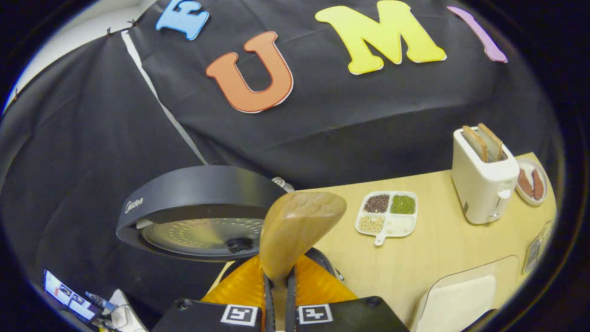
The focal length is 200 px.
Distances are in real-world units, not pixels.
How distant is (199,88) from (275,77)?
31.6 centimetres

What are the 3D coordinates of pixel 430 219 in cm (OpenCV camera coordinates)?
(36.2, 14.9, 39.1)

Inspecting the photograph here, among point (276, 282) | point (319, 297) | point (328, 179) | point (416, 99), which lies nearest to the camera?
point (319, 297)

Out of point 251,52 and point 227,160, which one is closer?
point 251,52

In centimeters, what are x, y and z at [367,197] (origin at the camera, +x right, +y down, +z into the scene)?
(22.6, 10.8, 56.0)

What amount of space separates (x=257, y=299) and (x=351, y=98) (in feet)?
2.11

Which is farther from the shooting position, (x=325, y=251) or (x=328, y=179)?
(x=328, y=179)

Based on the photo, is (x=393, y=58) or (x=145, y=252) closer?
(x=393, y=58)

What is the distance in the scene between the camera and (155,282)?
1.720 ft

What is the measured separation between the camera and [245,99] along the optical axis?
0.64 meters

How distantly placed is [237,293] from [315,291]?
0.138 ft

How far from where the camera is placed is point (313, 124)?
0.66 metres

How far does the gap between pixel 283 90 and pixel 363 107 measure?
278mm

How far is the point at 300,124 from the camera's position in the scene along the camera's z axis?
66.4cm

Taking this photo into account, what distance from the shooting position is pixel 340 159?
708 millimetres

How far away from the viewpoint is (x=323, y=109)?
2.046 ft

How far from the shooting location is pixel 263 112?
663 millimetres

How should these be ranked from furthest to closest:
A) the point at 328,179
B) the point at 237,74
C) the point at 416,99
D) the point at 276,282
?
1. the point at 328,179
2. the point at 237,74
3. the point at 416,99
4. the point at 276,282

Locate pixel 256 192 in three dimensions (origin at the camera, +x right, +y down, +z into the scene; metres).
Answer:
(-0.024, 0.018, 0.116)

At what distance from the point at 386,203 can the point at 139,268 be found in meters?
0.99

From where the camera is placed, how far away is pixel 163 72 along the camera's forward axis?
60.5cm

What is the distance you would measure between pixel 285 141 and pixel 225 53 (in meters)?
0.45

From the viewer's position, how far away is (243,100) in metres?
0.65
